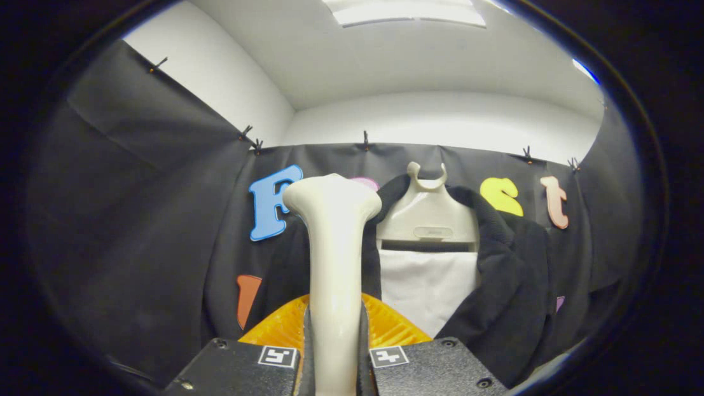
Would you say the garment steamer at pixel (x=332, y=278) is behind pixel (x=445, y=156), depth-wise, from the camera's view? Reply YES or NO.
NO
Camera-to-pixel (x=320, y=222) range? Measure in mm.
132mm
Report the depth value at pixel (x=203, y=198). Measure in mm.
688mm
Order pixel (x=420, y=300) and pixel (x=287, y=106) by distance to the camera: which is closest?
pixel (x=420, y=300)
